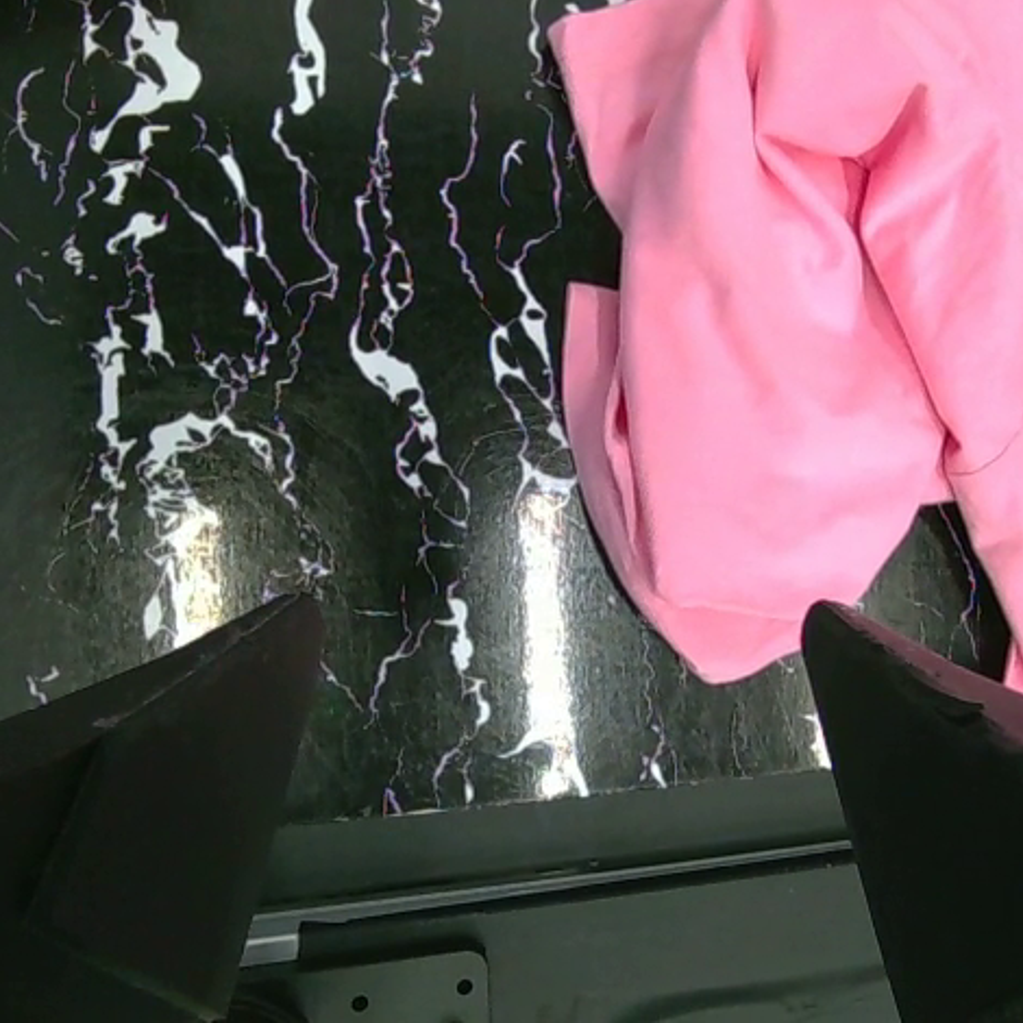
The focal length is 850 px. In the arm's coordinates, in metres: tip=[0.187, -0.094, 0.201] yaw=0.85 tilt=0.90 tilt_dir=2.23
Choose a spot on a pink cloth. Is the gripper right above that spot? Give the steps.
Pink cloth: at (915, 284)
Where the gripper would land: (453, 559)
Error right in the picture ~ 0.187 m
Error up in the picture ~ 0.118 m
Picture right, in the arm's axes = (cos(yaw), sin(yaw)) = (cos(0.85), sin(0.85)) = (0.660, 0.751)
Picture up, in the arm's axes = (-sin(yaw), cos(yaw)) = (-0.751, 0.660)
Move = error right * picture right + error up * picture up = 0.187 * (0.660, 0.751) + 0.118 * (-0.751, 0.660) = (0.035, 0.218) m
Goal = tip + move = (0.187, -0.094) + (0.035, 0.218) = (0.222, 0.124) m
Length of the move = sqrt(0.035**2 + 0.218**2) = 0.221 m
Lined up (within 0.02 m)? 0.221 >= 0.02, so no
